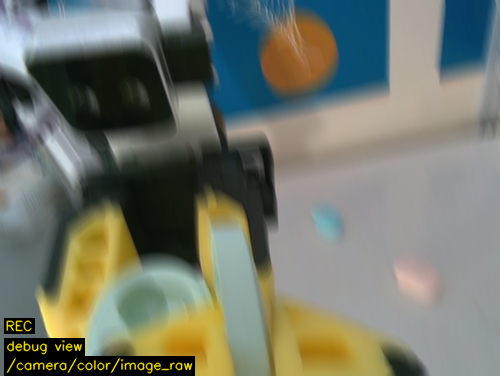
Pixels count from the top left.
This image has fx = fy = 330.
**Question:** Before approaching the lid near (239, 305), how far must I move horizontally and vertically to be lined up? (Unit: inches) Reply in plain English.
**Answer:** You'd go 0.2 inches left and 0.9 inches up.

